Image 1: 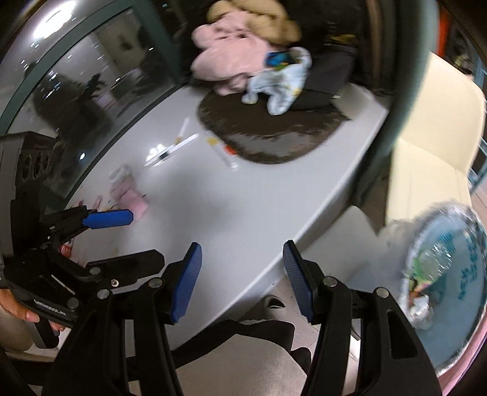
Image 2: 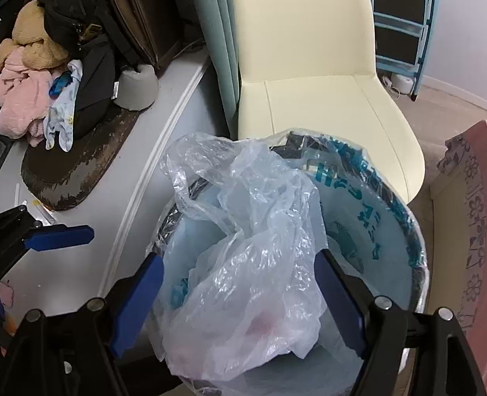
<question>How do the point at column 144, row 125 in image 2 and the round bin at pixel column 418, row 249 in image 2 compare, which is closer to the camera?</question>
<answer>the round bin at pixel column 418, row 249 in image 2</answer>
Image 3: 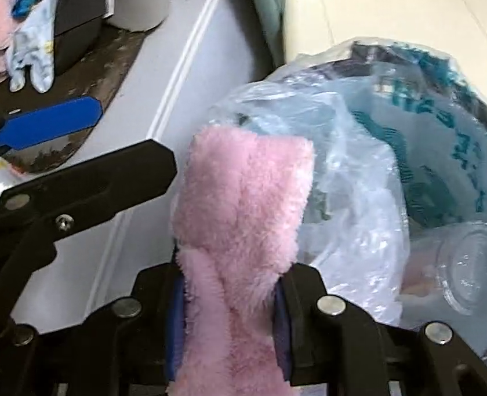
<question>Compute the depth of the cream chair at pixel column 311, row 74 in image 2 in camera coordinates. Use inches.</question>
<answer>Around 21.3 in.</answer>
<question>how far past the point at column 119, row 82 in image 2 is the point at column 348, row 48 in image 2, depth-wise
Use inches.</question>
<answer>Around 4.9 in, I think.</answer>
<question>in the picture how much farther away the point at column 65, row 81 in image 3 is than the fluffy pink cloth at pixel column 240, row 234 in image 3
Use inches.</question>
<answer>The point at column 65, row 81 in image 3 is 13.2 in farther back.</answer>
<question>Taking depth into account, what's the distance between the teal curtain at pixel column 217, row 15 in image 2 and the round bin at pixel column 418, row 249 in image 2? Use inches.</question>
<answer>About 17.5 in.</answer>
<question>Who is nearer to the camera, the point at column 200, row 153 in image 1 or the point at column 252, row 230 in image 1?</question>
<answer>The point at column 252, row 230 in image 1 is nearer the lens.</answer>
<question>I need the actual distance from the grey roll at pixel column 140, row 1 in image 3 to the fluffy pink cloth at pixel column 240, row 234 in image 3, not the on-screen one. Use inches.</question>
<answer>Around 15.9 in, point to point.</answer>
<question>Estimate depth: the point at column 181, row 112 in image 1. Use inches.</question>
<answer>Around 22.8 in.</answer>
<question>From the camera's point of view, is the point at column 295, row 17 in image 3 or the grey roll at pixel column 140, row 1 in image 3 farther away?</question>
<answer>The point at column 295, row 17 in image 3 sits farther back.</answer>
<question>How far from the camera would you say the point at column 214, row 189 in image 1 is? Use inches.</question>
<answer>Depth: 14.1 in.</answer>
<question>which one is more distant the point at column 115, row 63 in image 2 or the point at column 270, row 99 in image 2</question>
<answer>The point at column 270, row 99 in image 2 sits farther back.</answer>
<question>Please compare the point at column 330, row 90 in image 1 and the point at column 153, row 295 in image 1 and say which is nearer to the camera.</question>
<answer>The point at column 153, row 295 in image 1 is nearer.</answer>
